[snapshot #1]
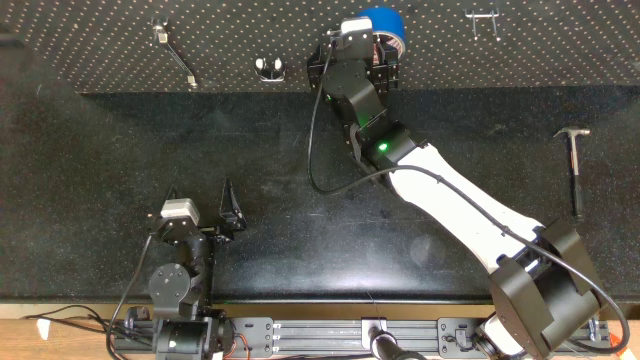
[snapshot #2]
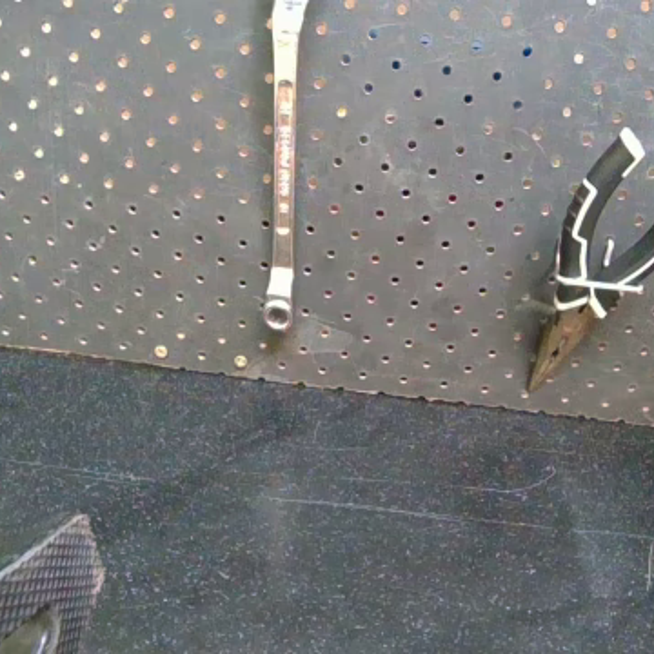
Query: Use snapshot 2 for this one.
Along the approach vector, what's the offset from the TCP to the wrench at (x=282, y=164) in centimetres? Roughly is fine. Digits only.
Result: 24
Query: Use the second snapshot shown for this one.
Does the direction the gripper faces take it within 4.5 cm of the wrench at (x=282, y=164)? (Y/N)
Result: N
